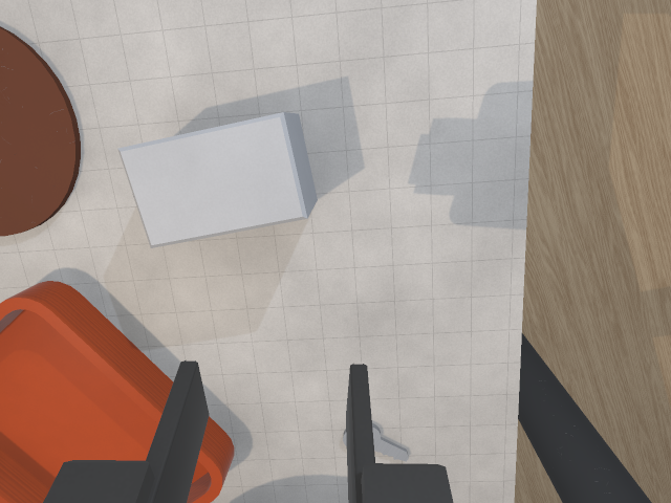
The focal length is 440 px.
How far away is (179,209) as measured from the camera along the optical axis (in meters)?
0.17

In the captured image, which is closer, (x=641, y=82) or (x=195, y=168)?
(x=195, y=168)

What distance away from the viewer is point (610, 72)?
788 millimetres

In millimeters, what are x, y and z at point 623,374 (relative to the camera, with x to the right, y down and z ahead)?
(630, 270, 958)

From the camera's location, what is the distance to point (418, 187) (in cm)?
20.2

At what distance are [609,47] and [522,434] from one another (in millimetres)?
824

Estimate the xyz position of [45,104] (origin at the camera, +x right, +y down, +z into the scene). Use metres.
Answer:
(-0.130, -0.066, 0.197)

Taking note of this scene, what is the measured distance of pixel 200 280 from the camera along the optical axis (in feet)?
0.73

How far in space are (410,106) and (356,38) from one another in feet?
0.12

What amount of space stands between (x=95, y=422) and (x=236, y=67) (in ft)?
0.68

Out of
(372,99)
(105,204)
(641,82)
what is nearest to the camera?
(372,99)

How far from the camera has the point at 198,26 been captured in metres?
0.19

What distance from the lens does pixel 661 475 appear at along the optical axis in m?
1.03

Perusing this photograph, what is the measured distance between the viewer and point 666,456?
39.84 inches

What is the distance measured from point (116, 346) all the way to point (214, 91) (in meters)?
0.14

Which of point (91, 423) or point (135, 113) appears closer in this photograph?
point (135, 113)

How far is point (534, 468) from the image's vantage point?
3.417 feet
